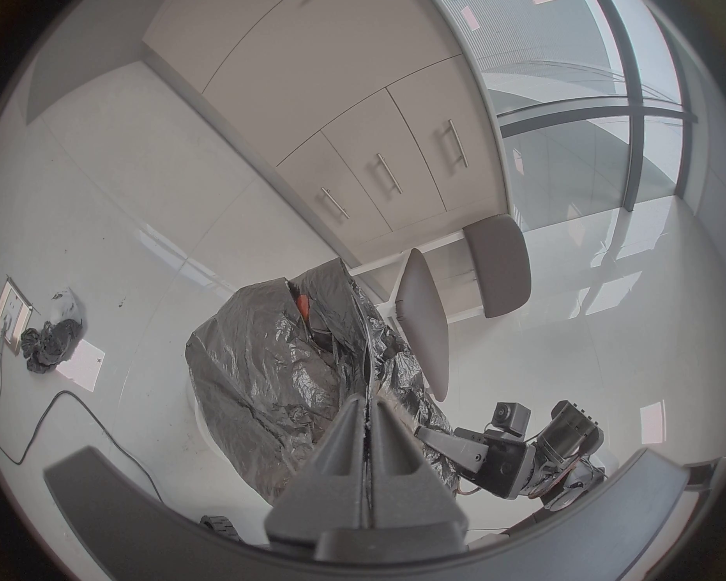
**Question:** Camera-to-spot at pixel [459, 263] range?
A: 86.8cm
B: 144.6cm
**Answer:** A

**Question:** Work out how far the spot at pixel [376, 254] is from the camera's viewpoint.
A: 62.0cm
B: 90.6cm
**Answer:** B

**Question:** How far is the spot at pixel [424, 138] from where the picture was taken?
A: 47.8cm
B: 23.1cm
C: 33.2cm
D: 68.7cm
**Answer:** A

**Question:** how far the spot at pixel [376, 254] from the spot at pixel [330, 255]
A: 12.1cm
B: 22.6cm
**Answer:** B

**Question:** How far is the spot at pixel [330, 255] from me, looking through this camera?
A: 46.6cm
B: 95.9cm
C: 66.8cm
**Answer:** B

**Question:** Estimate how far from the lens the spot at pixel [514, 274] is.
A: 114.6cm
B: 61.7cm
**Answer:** B

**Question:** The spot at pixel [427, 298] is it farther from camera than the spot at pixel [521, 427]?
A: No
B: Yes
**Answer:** B

